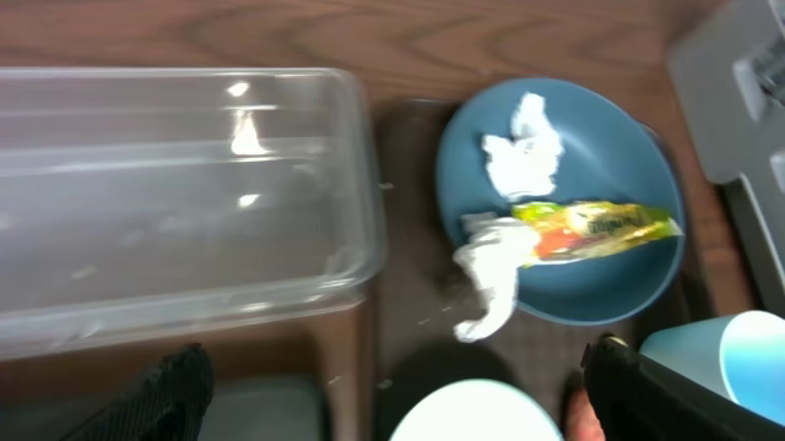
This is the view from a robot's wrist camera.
In a left-right mirrored copy of the photo, which side of the light blue cup is the yellow wrapper on, right or left?
=> right
Which is nearer the right edge of the frame, the light blue cup or the yellow wrapper?
=> the light blue cup
If this photo were rotated 90 degrees counterclockwise, would the dark blue plate at (593, 292) end up nearer the bottom or top?
=> top
